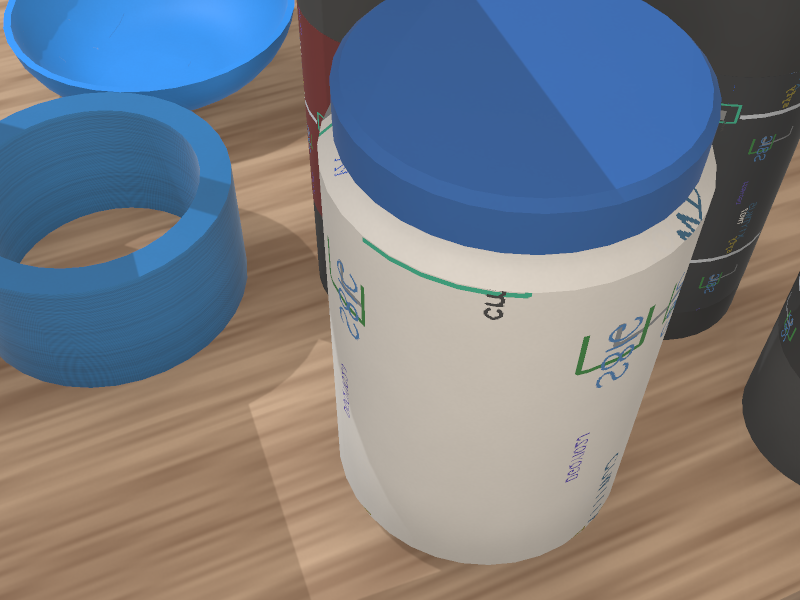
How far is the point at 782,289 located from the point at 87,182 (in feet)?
0.861

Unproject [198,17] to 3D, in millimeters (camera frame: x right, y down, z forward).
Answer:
(-95, -133, 458)

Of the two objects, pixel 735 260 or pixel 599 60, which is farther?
pixel 735 260

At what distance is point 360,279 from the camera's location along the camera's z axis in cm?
21.0

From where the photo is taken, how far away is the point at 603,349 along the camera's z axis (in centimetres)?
20.9

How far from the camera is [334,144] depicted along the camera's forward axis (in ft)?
0.693

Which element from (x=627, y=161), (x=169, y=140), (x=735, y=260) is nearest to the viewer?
(x=627, y=161)

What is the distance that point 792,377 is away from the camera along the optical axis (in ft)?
0.936

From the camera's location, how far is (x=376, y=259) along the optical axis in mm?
200

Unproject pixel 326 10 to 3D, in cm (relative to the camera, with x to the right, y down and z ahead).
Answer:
(-1.9, -7.6, 25.5)

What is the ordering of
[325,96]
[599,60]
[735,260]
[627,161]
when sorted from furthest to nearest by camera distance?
[735,260] → [325,96] → [599,60] → [627,161]

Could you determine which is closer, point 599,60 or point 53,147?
point 599,60

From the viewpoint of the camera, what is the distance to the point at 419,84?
199mm

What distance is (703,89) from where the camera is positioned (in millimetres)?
198

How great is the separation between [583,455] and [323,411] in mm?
105

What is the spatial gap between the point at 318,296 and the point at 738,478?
0.155 metres

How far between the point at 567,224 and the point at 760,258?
21.5 centimetres

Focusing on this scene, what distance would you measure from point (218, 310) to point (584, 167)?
182 millimetres

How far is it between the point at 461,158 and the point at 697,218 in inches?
2.12

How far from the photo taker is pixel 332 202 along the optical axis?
0.206 meters

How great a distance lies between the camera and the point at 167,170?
361 mm

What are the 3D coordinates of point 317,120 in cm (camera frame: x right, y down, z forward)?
(-2.5, -5.4, 29.0)
